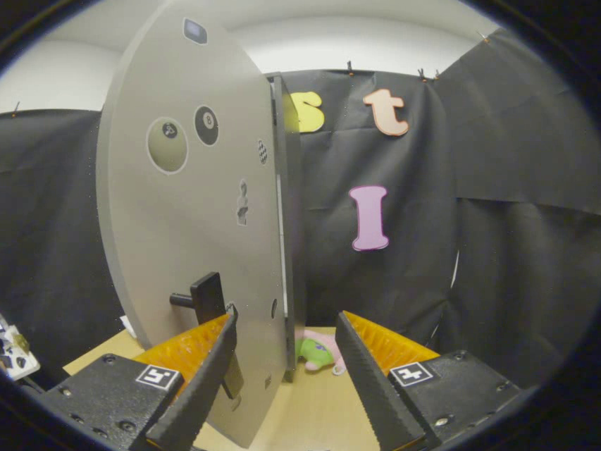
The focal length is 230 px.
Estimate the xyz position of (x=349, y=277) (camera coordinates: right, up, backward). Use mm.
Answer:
(244, -286, -1085)

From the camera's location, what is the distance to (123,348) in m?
0.619

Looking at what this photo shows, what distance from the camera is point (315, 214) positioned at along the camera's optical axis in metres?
1.056

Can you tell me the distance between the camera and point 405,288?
1064mm

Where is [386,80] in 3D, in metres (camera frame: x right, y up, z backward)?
(0.479, 0.880, -0.930)

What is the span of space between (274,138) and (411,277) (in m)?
1.001

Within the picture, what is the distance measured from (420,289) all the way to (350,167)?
0.791 metres

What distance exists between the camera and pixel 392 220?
3.366 feet

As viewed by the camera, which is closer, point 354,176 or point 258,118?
point 258,118

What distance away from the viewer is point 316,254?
108.0 cm

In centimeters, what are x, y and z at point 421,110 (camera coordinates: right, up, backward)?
(63.6, 67.6, -92.3)

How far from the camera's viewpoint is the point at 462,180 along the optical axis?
89.3 centimetres

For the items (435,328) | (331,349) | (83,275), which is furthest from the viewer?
(435,328)

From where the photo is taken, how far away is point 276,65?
0.972 metres

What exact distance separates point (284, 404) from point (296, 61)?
1699 millimetres

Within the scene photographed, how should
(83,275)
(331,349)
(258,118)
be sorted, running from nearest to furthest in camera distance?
(258,118) → (331,349) → (83,275)

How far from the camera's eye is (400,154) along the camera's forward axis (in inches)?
38.42

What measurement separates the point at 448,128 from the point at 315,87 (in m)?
0.722

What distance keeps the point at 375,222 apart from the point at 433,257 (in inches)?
15.11

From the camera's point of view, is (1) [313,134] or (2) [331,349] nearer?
(2) [331,349]

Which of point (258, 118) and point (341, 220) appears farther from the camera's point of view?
point (341, 220)

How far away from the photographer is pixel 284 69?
0.973 m

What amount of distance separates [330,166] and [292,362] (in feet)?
2.958
